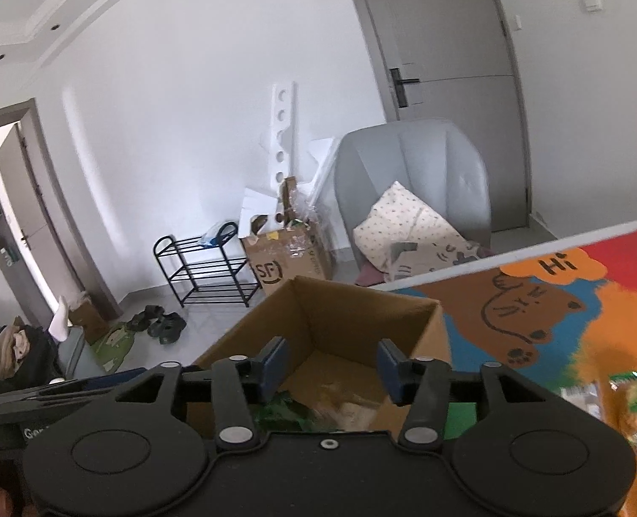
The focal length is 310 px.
Who is nearer to the camera, the surface at 498,220 or the surface at 558,169?
Answer: The surface at 558,169.
From the camera, how far is the surface at 478,90? No need to be exact.
Answer: Approx. 1.4 metres.
Estimate the camera's range to the surface at 311,181. No need to be exact.
Answer: Approx. 1.7 metres.
Please tell me the depth of the surface at 561,270 as seen from the camera. No need to be exact.
Answer: Approx. 0.3 metres.
How far from the camera would you say the surface at 194,115 is? No need to be exact.
Answer: Approx. 1.7 metres.
